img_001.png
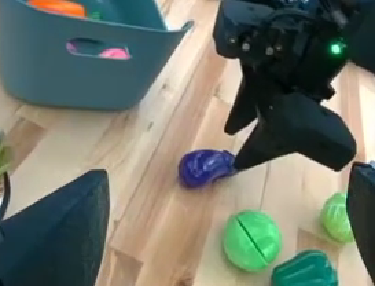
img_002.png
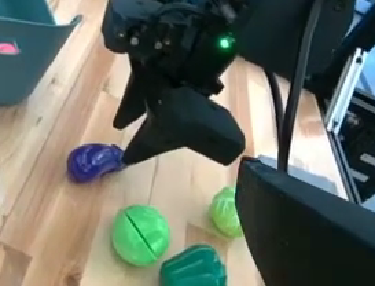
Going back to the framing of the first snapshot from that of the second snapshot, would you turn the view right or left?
Left
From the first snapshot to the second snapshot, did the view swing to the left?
No
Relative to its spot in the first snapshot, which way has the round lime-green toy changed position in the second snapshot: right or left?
Left
